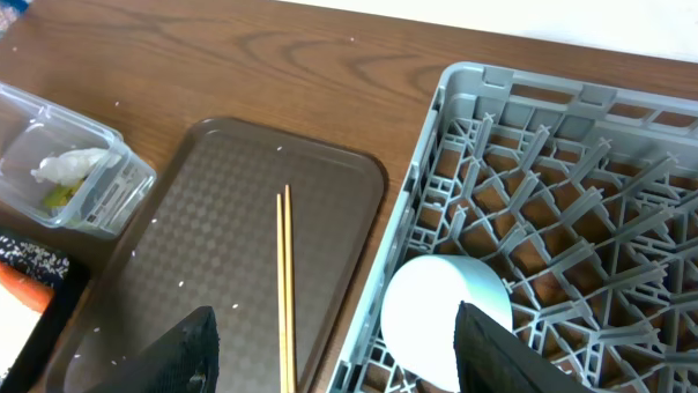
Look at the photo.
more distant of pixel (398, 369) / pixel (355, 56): pixel (355, 56)
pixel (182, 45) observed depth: 632 mm
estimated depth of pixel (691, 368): 335 mm
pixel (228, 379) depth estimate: 403 mm
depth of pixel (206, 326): 91 mm
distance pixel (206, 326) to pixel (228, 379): 368 mm
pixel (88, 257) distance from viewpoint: 492 mm
